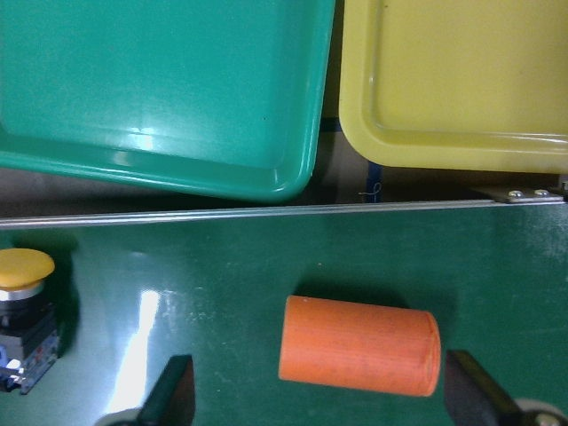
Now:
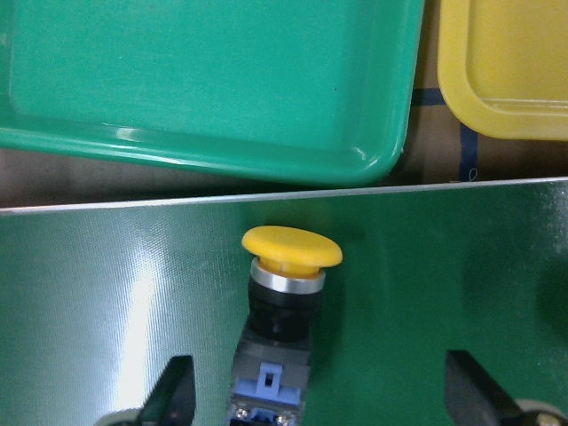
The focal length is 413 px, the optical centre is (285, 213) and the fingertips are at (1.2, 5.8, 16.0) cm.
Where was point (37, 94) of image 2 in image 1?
[24, 118]
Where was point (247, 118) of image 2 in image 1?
[193, 140]
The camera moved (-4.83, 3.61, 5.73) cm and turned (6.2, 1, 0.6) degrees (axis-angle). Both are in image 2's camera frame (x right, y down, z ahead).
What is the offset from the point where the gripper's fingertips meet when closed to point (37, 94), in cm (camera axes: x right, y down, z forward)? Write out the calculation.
In image 1: (24, 118)
Lens distortion: small
With the camera's turn undone = (24, 118) rotated by (-6.2, -1, -0.6) degrees = (18, 166)
Disparity in y = 166 - 94 = 72 px
Pixels from centre = 166 - 213 = -47 px
Depth = (focal length · move down - pixels from centre · move ahead) / disparity = (413 · 3.61 - (-47) · 5.73) / 72 = (1490.93 - (-269.31)) / 72 = 1760.24 / 72 = 24.4 cm
Right of the camera = (x - centre x) · depth / focal length = (37 - 285) · 24.4 / 413 = -14.7 cm
Down from the camera = (y - centre y) · depth / focal length = (94 - 213) · 24.4 / 413 = -7.0 cm
Offset = (right, down, depth) - fingertips = (-14.7, -7.0, 24.4) - (1.2, 5.8, 16.0) = (-15.9, -12.8, 8.4) cm
Between the fingers? no
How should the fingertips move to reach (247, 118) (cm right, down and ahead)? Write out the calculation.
In image 1: (193, 140)
Lens distortion: small
With the camera's turn undone = (193, 140) rotated by (-6.2, -1, -0.6) degrees = (186, 186)
Disparity in y = 186 - 118 = 68 px
Pixels from centre = 186 - 213 = -27 px
Depth = (focal length · move down - pixels from centre · move ahead) / disparity = (413 · 3.61 - (-27) · 5.73) / 68 = (1490.93 - (-154.71)) / 68 = 1645.64 / 68 = 24.2 cm
Right of the camera = (x - centre x) · depth / focal length = (247 - 285) · 24.2 / 413 = -2.2 cm
Down from the camera = (y - centre y) · depth / focal length = (118 - 213) · 24.2 / 413 = -5.6 cm
Offset = (right, down, depth) - fingertips = (-2.2, -5.6, 24.2) - (1.2, 5.8, 16.0) = (-3.4, -11.4, 8.2) cm
Between the fingers? no
